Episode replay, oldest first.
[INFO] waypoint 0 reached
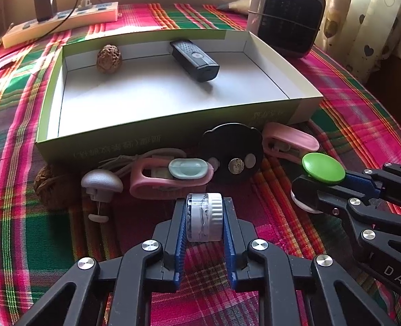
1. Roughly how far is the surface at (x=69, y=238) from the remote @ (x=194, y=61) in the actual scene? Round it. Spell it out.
eighteen centimetres
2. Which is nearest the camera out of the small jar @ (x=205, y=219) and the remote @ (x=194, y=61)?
the small jar
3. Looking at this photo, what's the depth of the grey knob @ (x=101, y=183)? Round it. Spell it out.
eleven centimetres
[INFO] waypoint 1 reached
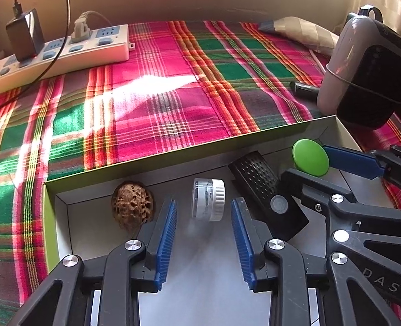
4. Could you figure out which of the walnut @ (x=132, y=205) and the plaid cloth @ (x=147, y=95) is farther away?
the plaid cloth
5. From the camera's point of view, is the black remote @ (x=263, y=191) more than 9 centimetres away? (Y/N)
Y
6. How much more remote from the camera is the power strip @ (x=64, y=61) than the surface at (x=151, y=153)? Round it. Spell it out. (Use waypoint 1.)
four centimetres
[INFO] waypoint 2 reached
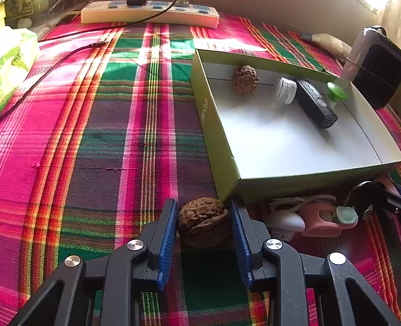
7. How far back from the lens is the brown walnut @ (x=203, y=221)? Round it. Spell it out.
eleven centimetres
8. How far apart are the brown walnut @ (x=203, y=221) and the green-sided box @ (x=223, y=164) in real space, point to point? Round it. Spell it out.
four centimetres
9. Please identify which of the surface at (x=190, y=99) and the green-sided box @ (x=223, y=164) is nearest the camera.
the green-sided box @ (x=223, y=164)
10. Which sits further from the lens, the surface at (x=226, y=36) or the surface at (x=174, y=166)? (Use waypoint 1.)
the surface at (x=226, y=36)
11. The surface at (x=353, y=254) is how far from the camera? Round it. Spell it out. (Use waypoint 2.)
thirteen centimetres
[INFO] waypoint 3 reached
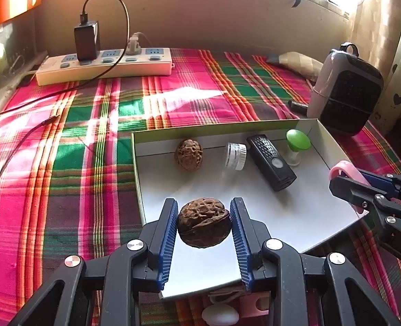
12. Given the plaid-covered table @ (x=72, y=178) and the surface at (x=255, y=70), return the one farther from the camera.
the surface at (x=255, y=70)
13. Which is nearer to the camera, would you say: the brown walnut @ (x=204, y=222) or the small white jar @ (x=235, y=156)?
the brown walnut
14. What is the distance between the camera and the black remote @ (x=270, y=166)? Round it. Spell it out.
twenty centimetres
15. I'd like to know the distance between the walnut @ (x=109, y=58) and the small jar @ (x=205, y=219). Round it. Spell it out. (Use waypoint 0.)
eighteen centimetres
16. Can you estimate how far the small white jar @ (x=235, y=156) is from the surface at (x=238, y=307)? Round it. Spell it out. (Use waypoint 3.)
fourteen centimetres
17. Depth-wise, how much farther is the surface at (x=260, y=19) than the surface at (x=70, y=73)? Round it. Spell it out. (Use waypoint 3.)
seventeen centimetres
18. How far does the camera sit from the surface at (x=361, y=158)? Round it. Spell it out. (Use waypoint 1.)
twelve centimetres
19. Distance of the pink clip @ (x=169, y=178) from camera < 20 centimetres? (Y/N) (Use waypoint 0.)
Y
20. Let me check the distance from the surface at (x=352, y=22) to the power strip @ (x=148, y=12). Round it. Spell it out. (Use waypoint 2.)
sixty-three centimetres
